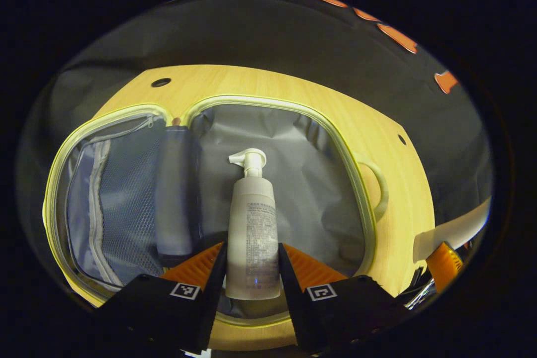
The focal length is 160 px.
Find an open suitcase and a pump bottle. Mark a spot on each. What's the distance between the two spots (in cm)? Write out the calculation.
Open suitcase: pixel (284, 149), depth ≈ 24.6 cm
Pump bottle: pixel (252, 233), depth ≈ 12.7 cm
Offset in the image plane ≈ 11.9 cm
Depth offset = 24.6 − 12.7 = 11.9 cm
Straight-line distance = √(offset in the image plane² + depth offset²) = √(11.9² + 11.9²) = 16.8 cm
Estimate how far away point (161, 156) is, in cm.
14.0
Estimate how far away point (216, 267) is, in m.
0.097
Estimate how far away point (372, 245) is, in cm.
13.6
